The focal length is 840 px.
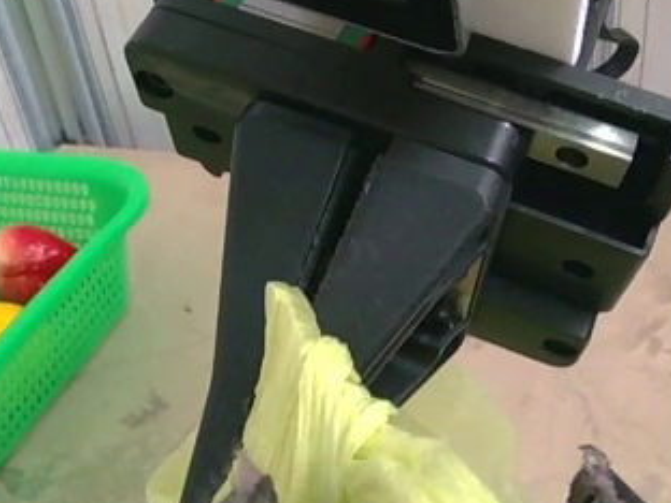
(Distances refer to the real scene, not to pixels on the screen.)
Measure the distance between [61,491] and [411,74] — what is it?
43.9cm

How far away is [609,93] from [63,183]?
0.556 meters

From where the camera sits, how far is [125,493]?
19.67 inches

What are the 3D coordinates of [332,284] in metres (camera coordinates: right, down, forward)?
(0.000, 0.005, 0.130)

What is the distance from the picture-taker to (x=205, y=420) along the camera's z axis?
13.3 cm

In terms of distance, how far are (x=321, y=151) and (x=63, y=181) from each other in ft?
1.763

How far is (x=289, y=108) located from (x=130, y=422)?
17.44 inches

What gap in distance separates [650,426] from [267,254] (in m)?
0.419

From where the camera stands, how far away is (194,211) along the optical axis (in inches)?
29.20

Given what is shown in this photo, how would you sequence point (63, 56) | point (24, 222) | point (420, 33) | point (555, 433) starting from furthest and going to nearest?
point (63, 56) > point (24, 222) > point (555, 433) > point (420, 33)

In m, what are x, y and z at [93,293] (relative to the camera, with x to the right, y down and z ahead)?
(-0.158, 0.027, 0.571)

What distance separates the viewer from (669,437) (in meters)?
0.479

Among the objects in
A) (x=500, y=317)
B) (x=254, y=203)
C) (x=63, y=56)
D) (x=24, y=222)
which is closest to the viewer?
(x=254, y=203)

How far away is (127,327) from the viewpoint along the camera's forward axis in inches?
24.53

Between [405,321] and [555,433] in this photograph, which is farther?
[555,433]

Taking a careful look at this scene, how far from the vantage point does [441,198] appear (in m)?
0.130

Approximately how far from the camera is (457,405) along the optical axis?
1.712 feet

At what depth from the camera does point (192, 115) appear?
161mm

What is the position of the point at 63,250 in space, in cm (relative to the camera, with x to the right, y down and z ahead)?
(-19.7, -0.1, 63.0)

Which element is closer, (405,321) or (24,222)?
(405,321)

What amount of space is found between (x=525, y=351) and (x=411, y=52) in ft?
0.243

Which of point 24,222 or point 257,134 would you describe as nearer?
point 257,134

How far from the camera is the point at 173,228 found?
72.3 centimetres
